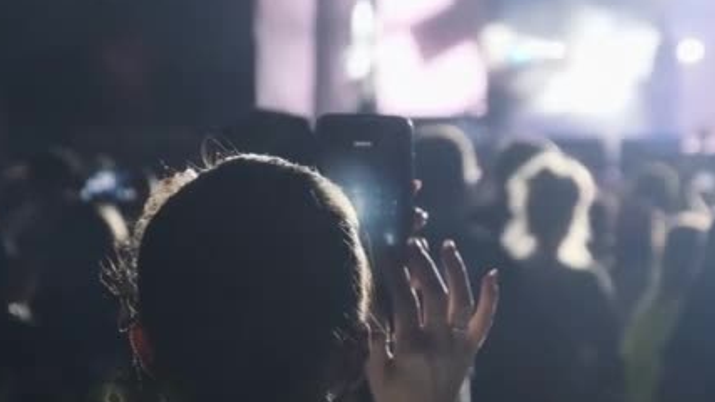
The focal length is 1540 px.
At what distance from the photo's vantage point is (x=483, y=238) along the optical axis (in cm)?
556

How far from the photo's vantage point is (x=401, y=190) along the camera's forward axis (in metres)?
2.63

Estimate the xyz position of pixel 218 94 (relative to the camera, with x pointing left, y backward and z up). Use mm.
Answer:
(1595, -17727, 1221)

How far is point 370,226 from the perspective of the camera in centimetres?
251

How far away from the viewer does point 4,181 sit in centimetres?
894

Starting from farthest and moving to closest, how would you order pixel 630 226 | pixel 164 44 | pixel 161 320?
pixel 164 44 → pixel 630 226 → pixel 161 320

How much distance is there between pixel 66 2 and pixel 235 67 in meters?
3.75

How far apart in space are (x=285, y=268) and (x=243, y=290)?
6cm

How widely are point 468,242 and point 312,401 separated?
11.6ft

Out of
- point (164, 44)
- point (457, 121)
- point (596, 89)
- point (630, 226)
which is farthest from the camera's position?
point (596, 89)

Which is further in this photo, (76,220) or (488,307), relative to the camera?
(76,220)

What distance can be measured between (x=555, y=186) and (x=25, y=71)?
47.6ft

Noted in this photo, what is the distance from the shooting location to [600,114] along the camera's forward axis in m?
26.8

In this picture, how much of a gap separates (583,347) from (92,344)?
6.03 ft

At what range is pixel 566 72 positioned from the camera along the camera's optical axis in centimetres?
2749

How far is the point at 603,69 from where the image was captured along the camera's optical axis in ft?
91.3

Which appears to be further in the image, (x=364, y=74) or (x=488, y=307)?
(x=364, y=74)

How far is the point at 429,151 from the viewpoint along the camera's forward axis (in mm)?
5705

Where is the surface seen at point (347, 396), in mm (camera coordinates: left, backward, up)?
(14, -2076, -264)

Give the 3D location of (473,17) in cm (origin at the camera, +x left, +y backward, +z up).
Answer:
(-157, -2089, 249)

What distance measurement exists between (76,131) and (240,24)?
2.83 metres

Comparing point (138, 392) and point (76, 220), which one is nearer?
point (138, 392)

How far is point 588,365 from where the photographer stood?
576cm
